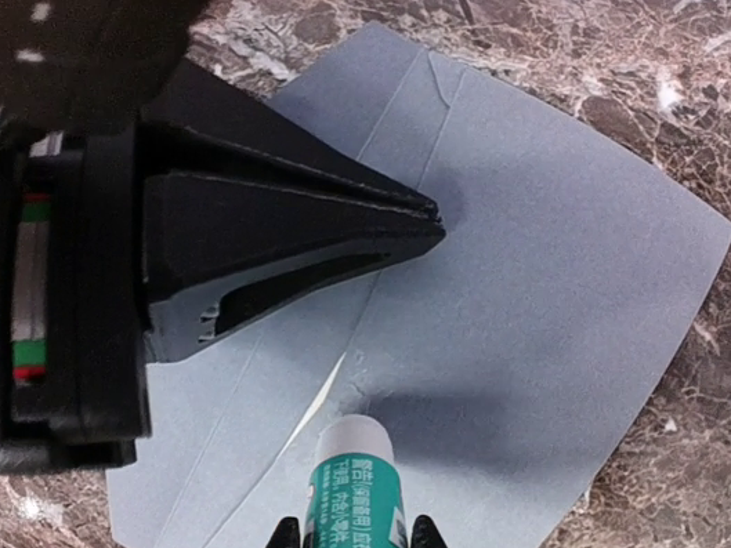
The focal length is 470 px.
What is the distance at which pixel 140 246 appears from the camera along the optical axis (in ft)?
0.23

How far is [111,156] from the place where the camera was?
2.73 inches

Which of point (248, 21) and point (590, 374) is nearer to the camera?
point (590, 374)

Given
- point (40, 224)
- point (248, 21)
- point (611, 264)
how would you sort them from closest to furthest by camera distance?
point (40, 224) → point (611, 264) → point (248, 21)

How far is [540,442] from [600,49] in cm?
11.9

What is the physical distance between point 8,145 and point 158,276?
37mm

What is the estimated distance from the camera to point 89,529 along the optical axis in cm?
17.1

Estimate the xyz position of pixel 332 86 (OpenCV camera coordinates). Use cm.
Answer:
(-1.0, -6.0, 14.3)

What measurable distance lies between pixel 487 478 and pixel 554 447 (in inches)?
0.86

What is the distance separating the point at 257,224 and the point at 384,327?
0.211ft

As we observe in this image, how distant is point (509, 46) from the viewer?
0.13 metres

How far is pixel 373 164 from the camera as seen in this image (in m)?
0.14

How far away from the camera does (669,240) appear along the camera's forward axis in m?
0.12

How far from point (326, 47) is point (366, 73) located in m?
0.02

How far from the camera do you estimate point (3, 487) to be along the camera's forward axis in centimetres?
18.9

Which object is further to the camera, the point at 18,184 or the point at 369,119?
the point at 369,119

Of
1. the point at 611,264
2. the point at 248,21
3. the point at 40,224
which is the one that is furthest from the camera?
the point at 248,21

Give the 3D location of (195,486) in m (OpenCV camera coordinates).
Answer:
(-0.062, 0.077, 0.152)

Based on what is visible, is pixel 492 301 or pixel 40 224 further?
pixel 492 301

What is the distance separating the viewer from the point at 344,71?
0.466ft

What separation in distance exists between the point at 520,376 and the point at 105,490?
0.17 meters

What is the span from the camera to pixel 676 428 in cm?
11.5

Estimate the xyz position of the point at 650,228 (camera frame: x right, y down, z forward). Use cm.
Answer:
(8.1, -1.4, 11.8)
